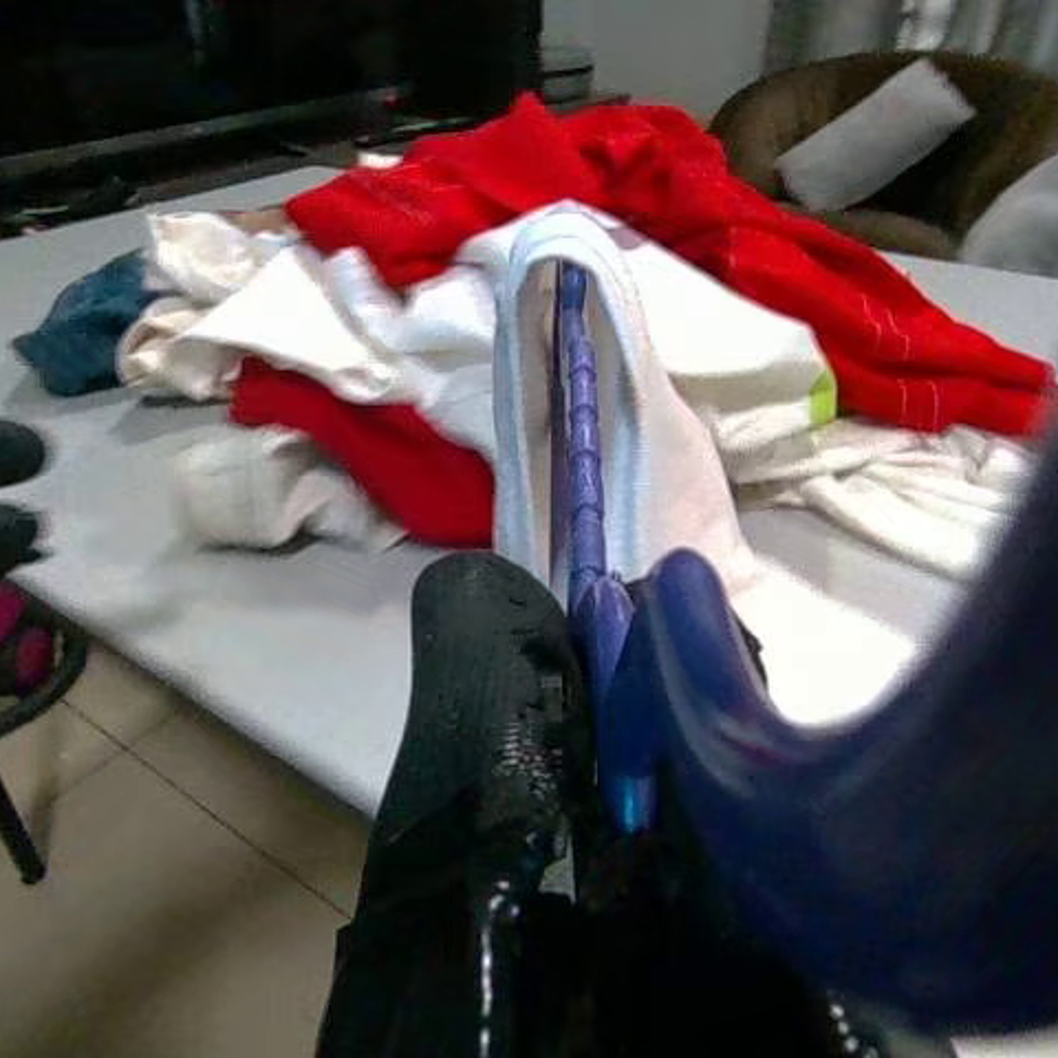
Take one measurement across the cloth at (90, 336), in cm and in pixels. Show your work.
Actual size ~ 9.1 cm
Edges: (41, 385), (143, 284)
Apparent size = sqrt((143 - 41)**2 + (385 - 284)**2) = 144 px
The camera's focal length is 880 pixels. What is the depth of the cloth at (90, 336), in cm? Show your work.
Distance = focal length * actual size / apparent size = 880 * 9.1 / 144 = 55.6 cm
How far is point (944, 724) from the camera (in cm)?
6.3
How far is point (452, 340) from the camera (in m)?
0.365
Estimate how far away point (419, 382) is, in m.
0.369
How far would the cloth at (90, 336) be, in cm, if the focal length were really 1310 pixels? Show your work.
Distance = focal length * actual size / apparent size = 1310 * 9.1 / 144 = 82.8 cm
